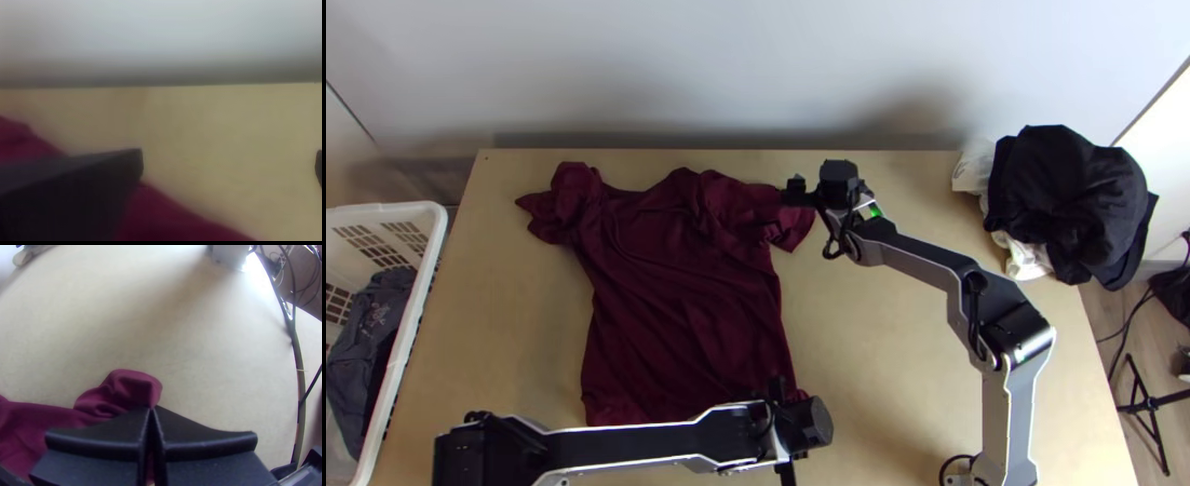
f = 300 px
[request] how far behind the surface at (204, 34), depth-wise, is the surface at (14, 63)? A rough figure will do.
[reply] My estimate is 15 cm.
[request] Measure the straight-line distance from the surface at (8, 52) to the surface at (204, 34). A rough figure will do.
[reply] About 37 cm apart.
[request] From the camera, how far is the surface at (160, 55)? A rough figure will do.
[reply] Maybe 40 cm.
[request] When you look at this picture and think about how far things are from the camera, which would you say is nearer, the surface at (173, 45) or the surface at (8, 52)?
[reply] That's the surface at (173, 45).
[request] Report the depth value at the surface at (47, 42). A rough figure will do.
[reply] Roughly 45 cm.
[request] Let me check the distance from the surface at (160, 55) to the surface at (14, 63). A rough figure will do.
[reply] 30 cm or so.
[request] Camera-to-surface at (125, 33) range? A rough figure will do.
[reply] About 39 cm from the camera.
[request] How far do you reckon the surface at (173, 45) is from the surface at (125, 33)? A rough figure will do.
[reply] My estimate is 7 cm.
